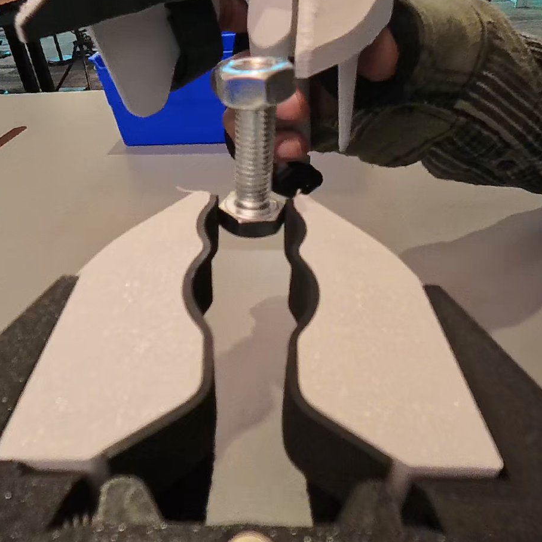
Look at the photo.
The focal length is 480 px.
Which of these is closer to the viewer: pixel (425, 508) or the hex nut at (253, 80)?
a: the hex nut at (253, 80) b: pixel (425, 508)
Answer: b: pixel (425, 508)
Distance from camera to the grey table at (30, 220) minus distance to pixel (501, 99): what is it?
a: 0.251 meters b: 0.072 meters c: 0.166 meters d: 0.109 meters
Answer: c: 0.166 meters
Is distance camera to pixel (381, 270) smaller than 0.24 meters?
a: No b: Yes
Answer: b: Yes
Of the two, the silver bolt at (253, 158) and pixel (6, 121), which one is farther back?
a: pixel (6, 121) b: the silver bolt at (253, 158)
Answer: a: pixel (6, 121)
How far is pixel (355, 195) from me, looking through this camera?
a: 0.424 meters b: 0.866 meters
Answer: a: 0.424 meters
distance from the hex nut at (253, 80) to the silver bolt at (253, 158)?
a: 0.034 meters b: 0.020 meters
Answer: b: 0.020 meters
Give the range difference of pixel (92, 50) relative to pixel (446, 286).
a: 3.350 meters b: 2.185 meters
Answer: a: 3.350 meters
